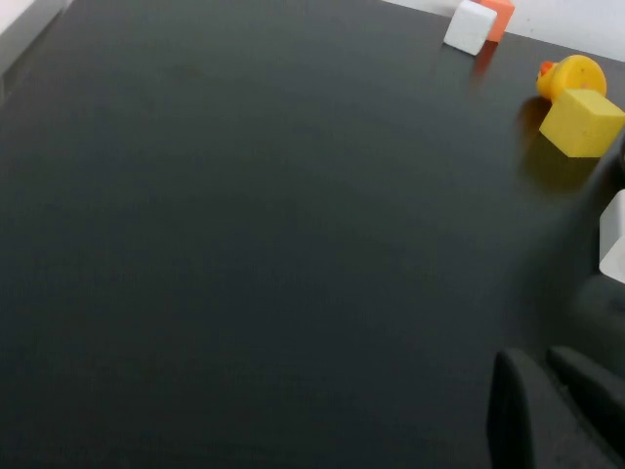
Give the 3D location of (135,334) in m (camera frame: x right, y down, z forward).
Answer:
(-0.061, 0.032, 0.207)

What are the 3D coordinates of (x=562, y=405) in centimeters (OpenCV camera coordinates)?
(3.7, 2.4, 8.7)

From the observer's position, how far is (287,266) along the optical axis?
0.833 feet

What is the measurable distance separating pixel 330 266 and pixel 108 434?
4.65 inches

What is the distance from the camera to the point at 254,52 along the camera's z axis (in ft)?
1.382

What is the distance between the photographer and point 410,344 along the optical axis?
0.236m

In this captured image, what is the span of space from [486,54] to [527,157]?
0.190 metres

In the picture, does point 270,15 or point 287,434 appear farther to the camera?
point 270,15

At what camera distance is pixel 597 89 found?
1.527ft

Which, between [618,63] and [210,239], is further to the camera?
[618,63]

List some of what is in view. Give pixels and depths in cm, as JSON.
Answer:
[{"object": "yellow duck toy", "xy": [569, 73], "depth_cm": 45.4}]

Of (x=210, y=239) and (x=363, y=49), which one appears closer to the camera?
(x=210, y=239)

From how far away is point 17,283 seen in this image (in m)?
0.212

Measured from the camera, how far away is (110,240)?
0.788 feet

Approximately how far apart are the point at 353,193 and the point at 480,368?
4.56 inches

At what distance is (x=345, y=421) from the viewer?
7.89 inches

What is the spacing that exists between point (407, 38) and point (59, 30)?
0.291m

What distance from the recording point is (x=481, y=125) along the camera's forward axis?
16.48 inches
